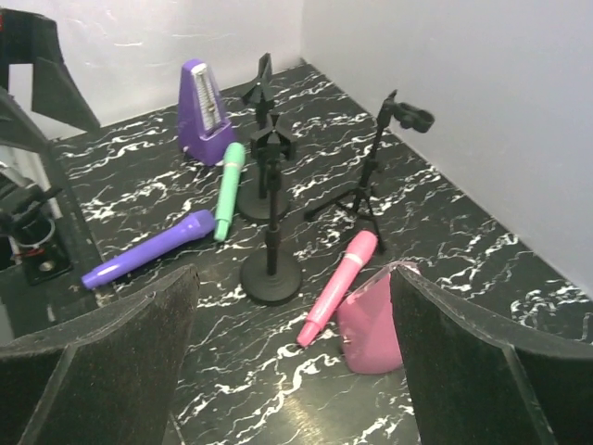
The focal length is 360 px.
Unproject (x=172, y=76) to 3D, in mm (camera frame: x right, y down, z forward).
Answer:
(-311, -375, 905)

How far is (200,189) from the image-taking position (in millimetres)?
747

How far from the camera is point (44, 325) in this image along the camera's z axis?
559mm

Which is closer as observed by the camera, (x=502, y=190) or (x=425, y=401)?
(x=425, y=401)

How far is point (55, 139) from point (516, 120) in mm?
955

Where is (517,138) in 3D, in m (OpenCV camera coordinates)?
(0.403, -0.160, 0.657)

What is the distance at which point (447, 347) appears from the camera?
92 mm

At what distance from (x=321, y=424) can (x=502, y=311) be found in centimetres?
37.0

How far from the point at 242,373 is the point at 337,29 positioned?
32.92 inches

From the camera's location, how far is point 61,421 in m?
0.065

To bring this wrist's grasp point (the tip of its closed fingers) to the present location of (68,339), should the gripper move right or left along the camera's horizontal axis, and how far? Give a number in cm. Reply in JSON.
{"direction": "left", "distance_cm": 4.6}

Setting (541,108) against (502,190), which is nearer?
(541,108)

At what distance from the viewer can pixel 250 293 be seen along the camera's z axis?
606 millimetres

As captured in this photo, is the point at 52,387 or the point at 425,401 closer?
the point at 52,387

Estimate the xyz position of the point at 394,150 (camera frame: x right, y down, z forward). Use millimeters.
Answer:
(231, -179, 861)

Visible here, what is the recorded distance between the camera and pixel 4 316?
0.563 metres

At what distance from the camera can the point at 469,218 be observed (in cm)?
75.2

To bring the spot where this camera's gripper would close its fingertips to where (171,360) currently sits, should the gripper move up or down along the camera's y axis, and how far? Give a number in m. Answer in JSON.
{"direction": "down", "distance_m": 0.024}

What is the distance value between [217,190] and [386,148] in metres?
0.410

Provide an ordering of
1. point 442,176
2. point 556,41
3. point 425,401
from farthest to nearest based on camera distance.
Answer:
point 442,176
point 556,41
point 425,401

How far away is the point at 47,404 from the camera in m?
0.060

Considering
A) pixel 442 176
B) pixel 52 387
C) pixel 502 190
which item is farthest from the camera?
pixel 442 176

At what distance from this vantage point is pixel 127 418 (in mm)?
88

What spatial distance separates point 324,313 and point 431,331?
1.578 feet

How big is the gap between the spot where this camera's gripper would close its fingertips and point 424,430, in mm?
71

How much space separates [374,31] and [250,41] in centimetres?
33.5

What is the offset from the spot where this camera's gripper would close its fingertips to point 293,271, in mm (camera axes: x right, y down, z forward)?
(-5, 59, 493)
